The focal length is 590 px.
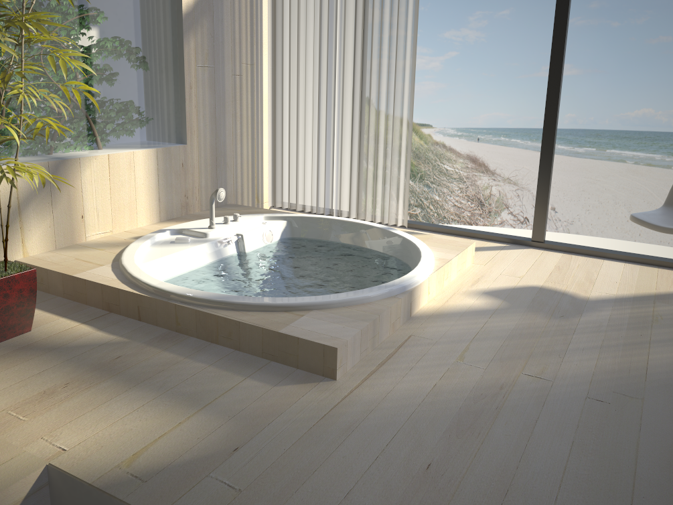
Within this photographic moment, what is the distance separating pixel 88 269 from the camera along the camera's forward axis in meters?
2.82

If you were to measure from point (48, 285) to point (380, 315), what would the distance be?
161cm

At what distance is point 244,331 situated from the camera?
2.28 meters

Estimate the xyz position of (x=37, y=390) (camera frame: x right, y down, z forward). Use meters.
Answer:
(-0.99, 0.46, 2.01)

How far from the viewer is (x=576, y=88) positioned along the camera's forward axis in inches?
498

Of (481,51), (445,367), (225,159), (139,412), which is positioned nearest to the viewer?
(139,412)

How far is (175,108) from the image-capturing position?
3.73 metres

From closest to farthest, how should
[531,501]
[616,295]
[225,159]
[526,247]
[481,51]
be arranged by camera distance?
1. [531,501]
2. [616,295]
3. [526,247]
4. [225,159]
5. [481,51]

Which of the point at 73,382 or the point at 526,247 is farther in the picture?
the point at 526,247

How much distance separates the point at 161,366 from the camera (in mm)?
2190

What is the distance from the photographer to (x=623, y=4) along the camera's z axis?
11.9m

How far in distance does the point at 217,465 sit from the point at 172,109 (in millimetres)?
2635

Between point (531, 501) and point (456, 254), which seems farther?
point (456, 254)

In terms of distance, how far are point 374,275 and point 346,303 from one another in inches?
28.9

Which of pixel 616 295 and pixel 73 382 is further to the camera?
pixel 616 295

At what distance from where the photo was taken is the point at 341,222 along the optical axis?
3763 millimetres

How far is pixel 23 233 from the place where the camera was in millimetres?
2937

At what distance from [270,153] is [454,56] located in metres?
9.69

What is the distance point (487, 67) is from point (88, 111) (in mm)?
11380

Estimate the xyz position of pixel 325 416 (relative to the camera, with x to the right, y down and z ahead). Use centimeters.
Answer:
(-3, 51, 190)

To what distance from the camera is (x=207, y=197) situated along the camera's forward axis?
4082 millimetres

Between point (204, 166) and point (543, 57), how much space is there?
1088 centimetres

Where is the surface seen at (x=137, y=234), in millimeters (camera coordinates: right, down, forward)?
(-1153, -108, 3439)
